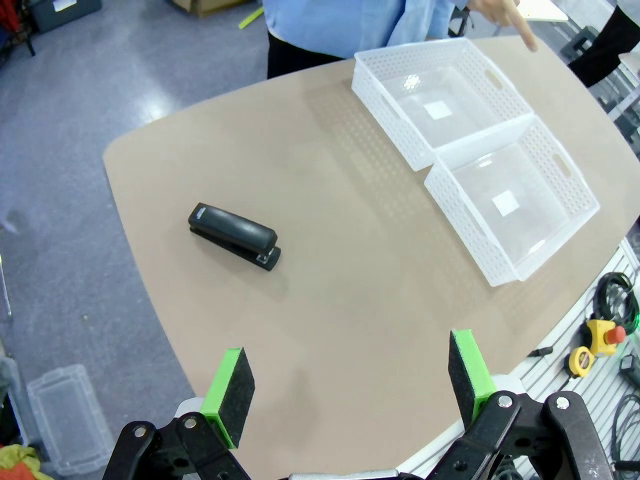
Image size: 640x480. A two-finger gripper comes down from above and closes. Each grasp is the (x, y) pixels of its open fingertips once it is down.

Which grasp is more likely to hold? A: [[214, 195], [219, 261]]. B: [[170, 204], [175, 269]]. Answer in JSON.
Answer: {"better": "A", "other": "misses"}

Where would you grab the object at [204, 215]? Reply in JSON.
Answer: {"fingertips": [[218, 262], [238, 204]]}

